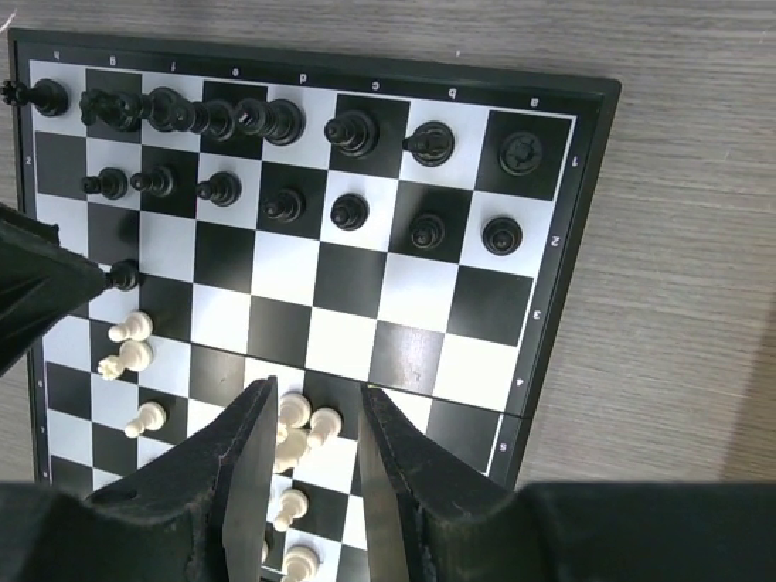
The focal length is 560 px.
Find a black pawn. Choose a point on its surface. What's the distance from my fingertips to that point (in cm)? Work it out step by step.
Where the fingertips would meet: pixel (314, 397), depth ~ 14.9 cm
Black pawn: pixel (349, 211), depth ~ 23.4 cm
Ahead = object depth - fingertip depth = 23.4 - 14.9 = 8.5 cm
Right of the fingertips ~ 1.3 cm
Down from the fingertips ~ -6.8 cm
Straight-line distance = sqrt(ahead**2 + right**2 + down**2) = sqrt(8.5**2 + 1.3**2 + (-6.8)**2) = 11.0 cm
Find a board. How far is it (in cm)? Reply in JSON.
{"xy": [317, 306], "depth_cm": 26.3}
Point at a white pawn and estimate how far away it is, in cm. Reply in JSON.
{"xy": [299, 564], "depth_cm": 30.0}
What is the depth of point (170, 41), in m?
0.250
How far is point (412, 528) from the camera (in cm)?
6.2
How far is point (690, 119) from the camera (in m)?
0.214
